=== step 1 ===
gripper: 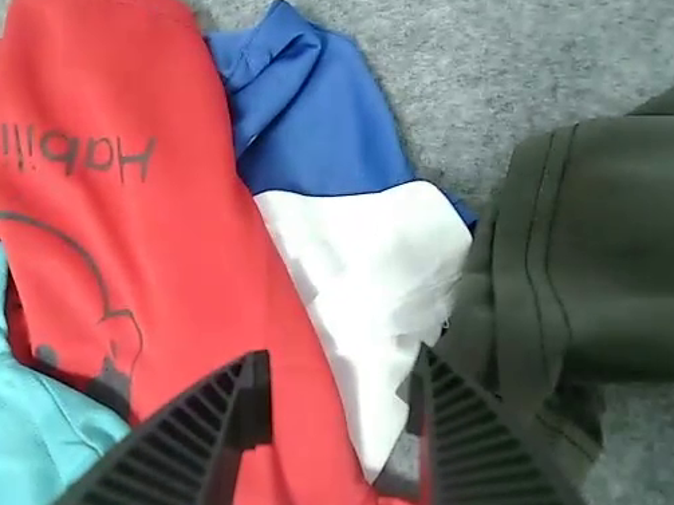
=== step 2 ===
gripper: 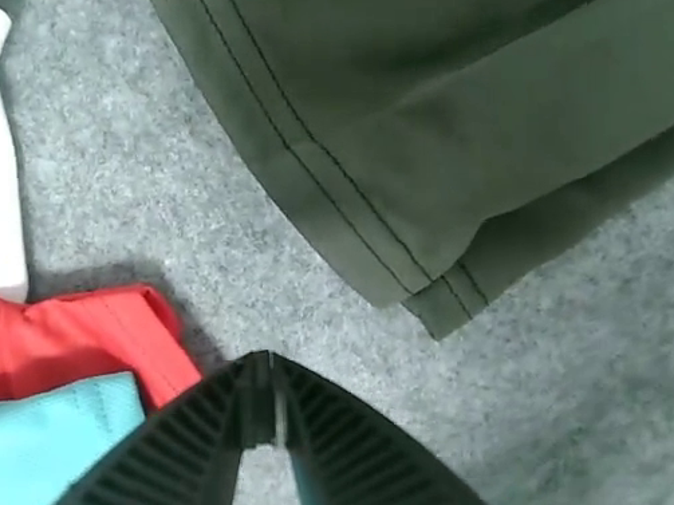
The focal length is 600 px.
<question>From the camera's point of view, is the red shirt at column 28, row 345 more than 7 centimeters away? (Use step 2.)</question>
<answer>Yes</answer>
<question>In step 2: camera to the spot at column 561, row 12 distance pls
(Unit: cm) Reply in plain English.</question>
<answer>It's about 16.8 centimeters away.</answer>
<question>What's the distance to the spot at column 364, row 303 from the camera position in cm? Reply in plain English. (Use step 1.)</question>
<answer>Somewhere near 20.8 centimeters.</answer>
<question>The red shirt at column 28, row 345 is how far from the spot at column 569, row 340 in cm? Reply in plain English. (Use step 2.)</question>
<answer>The distance is about 16.7 centimeters.</answer>
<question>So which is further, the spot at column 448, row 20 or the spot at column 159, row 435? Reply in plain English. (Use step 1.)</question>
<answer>The spot at column 448, row 20 is the farther one.</answer>
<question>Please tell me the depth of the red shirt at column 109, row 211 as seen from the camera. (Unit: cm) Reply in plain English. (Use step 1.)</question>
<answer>Depth: 21.1 centimeters.</answer>
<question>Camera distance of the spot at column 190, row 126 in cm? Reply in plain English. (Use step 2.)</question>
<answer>The spot at column 190, row 126 sits about 17.6 centimeters away.</answer>
